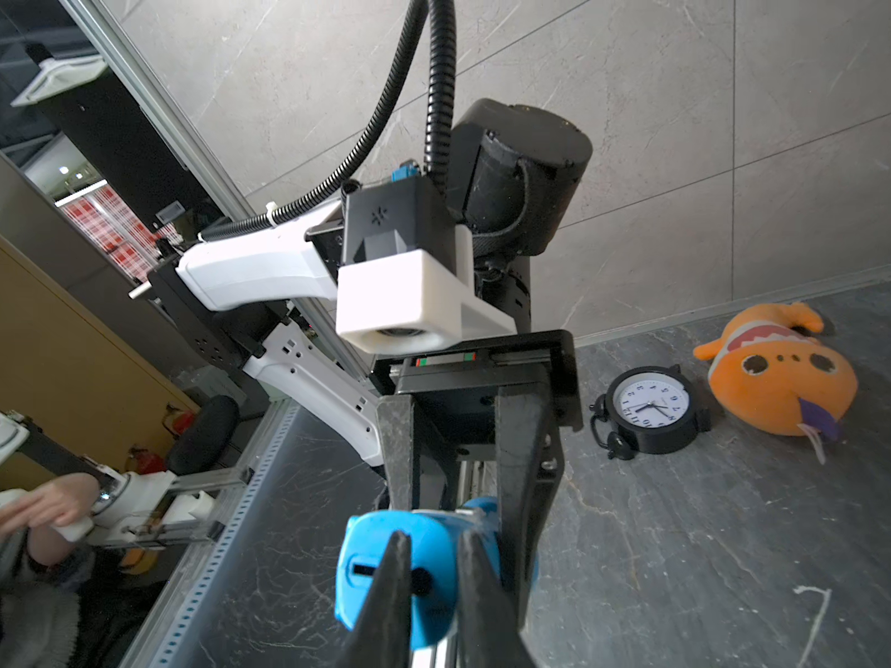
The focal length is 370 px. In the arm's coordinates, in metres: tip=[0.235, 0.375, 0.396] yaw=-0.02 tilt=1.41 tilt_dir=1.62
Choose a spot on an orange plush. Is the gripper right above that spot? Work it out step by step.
Orange plush: pixel (781, 381)
Where the gripper would land: (447, 553)
Gap right in the image ≈ 0.251 m
Gap up in the image ≈ 0.234 m
Image right, in the arm's axes = (cos(yaw), sin(yaw)) = (cos(-0.02), sin(-0.02)) = (1.000, -0.020)
Image up, in the arm's axes = (-sin(yaw), cos(yaw)) = (0.020, 1.000)
Move = gap right · image right + gap up · image up = 0.251 · (1.000, -0.020) + 0.234 · (0.020, 1.000) = (0.256, 0.229) m
Target = tip + move = (0.235, 0.375) + (0.256, 0.229) = (0.491, 0.604) m
Distance to move = √(0.256² + 0.229²) = 0.343 m
Lined up (within 0.02 m)? 0.343 ≥ 0.02, so no
